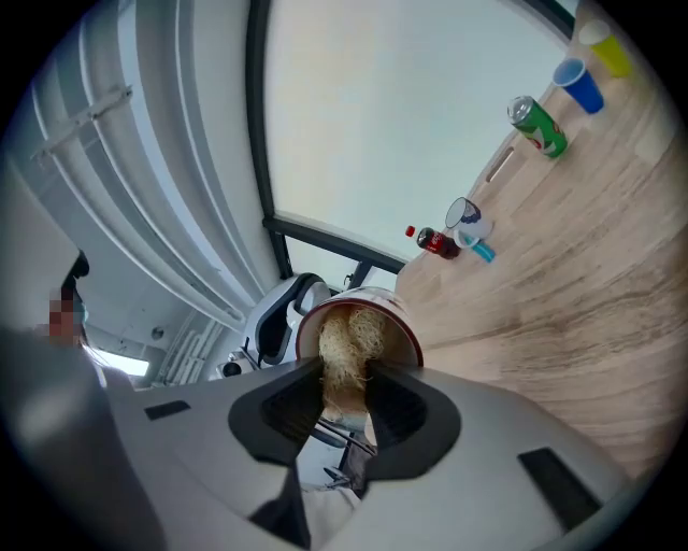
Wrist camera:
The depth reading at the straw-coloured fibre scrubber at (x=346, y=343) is eleven centimetres.
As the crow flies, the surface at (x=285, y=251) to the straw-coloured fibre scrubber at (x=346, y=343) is one hundred fifty-eight centimetres.
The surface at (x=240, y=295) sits one hundred fifty-seven centimetres from the camera.
